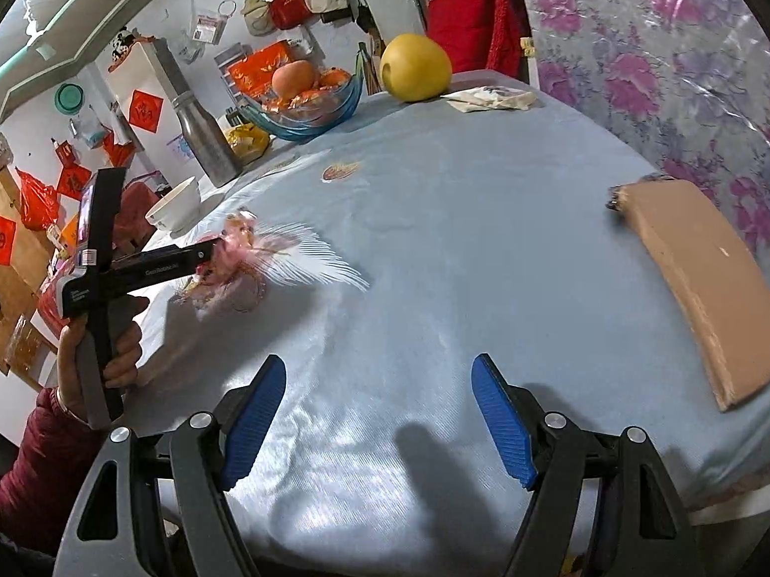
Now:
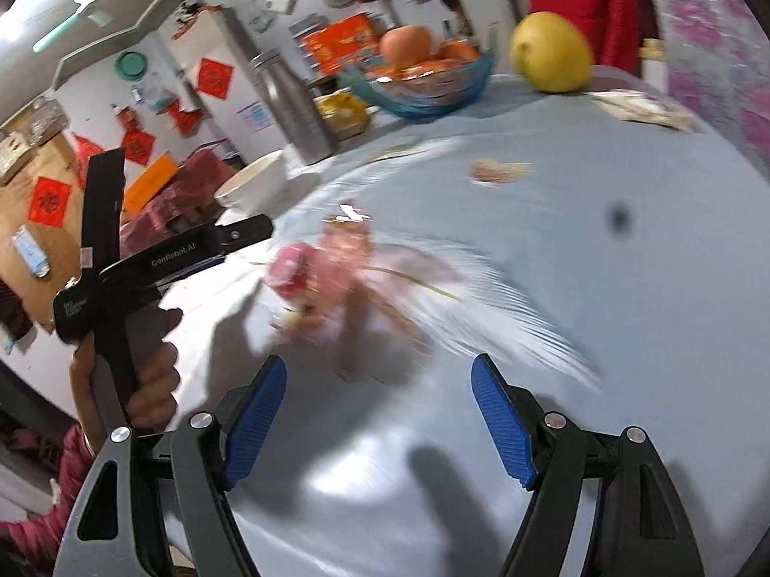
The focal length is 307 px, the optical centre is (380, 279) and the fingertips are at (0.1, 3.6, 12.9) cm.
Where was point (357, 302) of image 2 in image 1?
[238, 272]
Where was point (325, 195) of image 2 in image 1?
[224, 208]
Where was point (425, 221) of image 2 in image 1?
[286, 213]
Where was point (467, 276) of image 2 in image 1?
[301, 240]
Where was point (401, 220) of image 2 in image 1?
[271, 215]
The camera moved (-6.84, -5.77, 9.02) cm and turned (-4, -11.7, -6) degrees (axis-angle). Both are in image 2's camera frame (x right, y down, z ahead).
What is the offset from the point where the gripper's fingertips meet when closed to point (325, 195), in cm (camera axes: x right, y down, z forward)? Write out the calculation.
Match in image 1: (224, 208)
Lens distortion: too large to triangulate
Depth by eye: about 35.0 cm
Right of the camera: about -6.5 cm
Down from the camera: about -9.9 cm
Offset = (right, down, depth) - fingertips = (-6.5, -9.9, 35.0) - (0.1, 3.6, 12.9) = (-6.6, -13.5, 22.1) cm
Is that point where the fingertips would close? no
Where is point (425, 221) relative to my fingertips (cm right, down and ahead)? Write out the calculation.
Match in image 1: (286, 213)
Lens distortion: too large to triangulate
Depth by eye: about 25.1 cm
Right of the camera: about 3.7 cm
Down from the camera: about -4.9 cm
Offset = (right, down, depth) - fingertips = (3.7, -4.9, 25.1) - (0.1, 3.6, 12.9) = (3.6, -8.5, 12.2) cm
Is that point where the fingertips would close? no
